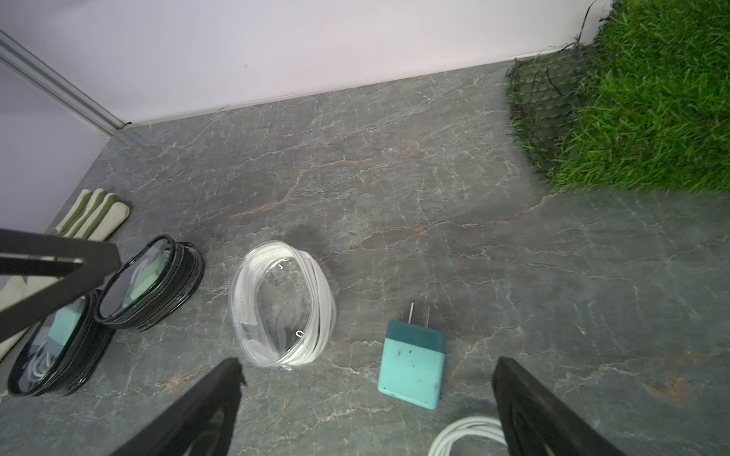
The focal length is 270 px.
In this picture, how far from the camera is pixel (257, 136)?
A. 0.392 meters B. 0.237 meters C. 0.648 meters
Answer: A
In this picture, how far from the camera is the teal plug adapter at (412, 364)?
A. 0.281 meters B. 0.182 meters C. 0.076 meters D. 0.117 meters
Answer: B
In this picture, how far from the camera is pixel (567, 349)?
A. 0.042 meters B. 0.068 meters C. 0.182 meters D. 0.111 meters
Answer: C
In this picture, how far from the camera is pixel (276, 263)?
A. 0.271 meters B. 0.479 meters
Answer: A
